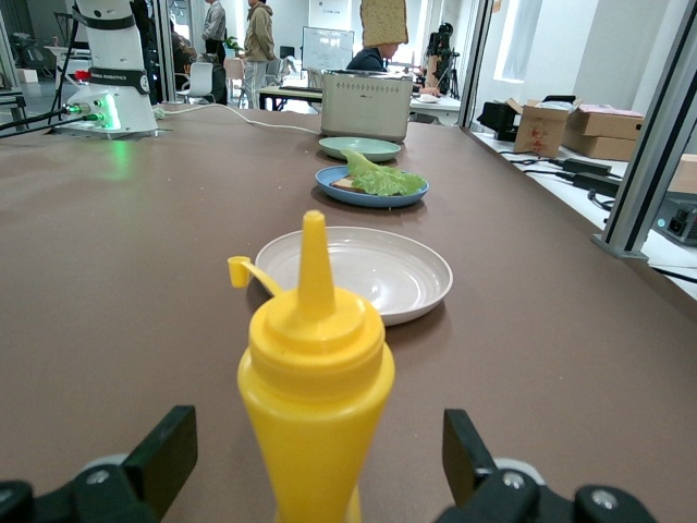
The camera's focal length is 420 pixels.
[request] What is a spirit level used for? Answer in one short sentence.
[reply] It is used to check whether a surface is perfectly horizontal or vertical.
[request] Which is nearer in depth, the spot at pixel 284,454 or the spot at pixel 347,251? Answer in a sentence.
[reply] Out of the spot at pixel 284,454 and the spot at pixel 347,251, closest to the camera is the spot at pixel 284,454.
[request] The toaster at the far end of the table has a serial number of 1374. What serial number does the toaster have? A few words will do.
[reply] Serial number 1374
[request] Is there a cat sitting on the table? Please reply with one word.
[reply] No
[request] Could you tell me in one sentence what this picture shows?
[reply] A gripper camera looks over a brown table with a yellow squeeze bottle, plates, lettuce and a toaster, with part of a robot arm and people in the room behind.
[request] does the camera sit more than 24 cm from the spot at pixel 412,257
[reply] yes
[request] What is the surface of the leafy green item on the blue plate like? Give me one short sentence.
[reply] It looks ruffled and crinkly, with curled edges.
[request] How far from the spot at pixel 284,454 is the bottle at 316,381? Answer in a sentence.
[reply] From the bottle at 316,381 to the spot at pixel 284,454 it is 3.1 cm.
